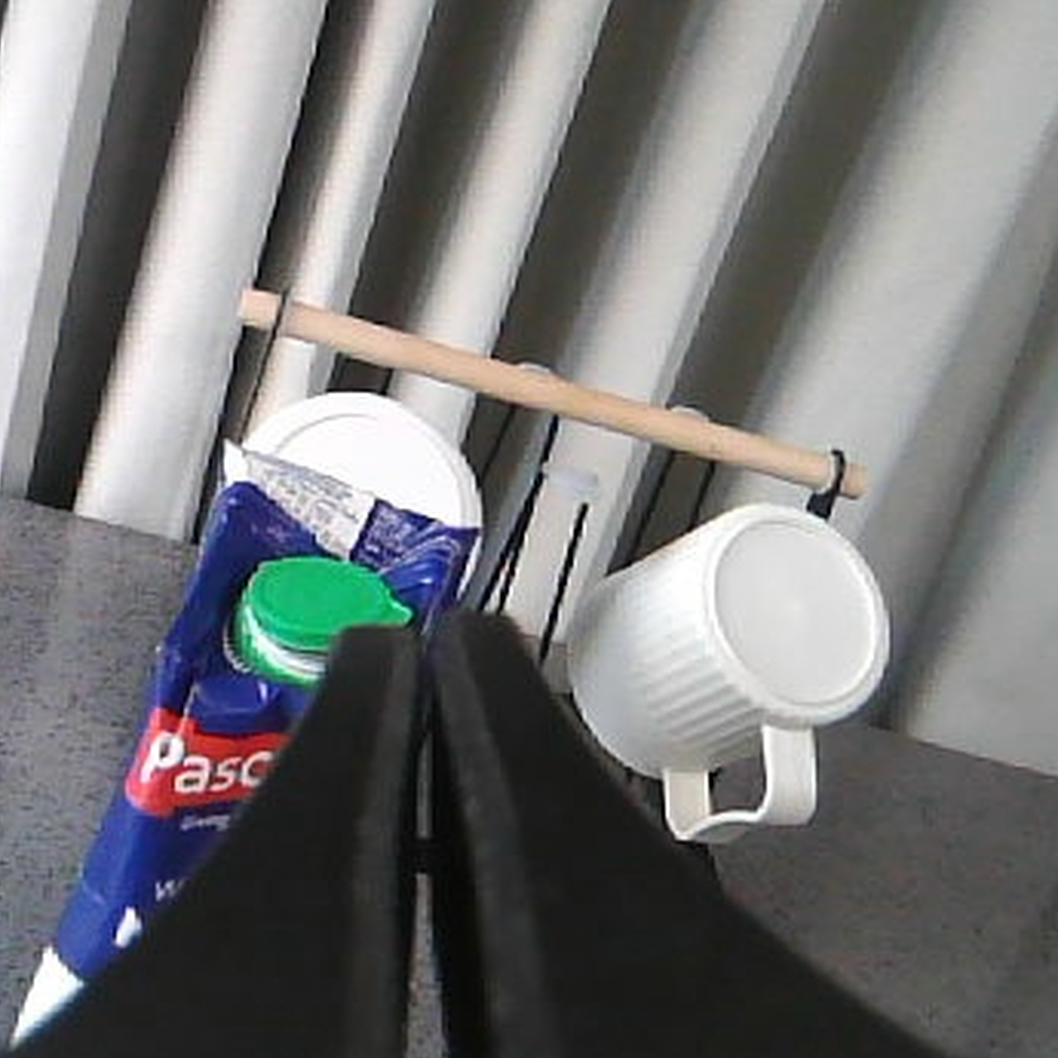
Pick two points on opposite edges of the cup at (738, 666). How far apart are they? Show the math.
True size ≈ 9.4 cm
Edges: (671, 546), (814, 800)
Apparent size = √((814 - 671)² + (800 - 546)²) = 291 px
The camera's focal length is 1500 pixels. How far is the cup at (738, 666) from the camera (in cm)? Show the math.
Depth = focal length · true size / apparent size = 1500 · 9.4 / 291 = 48.5 cm
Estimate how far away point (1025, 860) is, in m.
0.70
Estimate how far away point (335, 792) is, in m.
0.09
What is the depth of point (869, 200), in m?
0.70
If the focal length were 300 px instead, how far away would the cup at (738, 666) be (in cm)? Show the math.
Depth = focal length · true size / apparent size = 300 · 9.4 / 291 = 9.7 cm
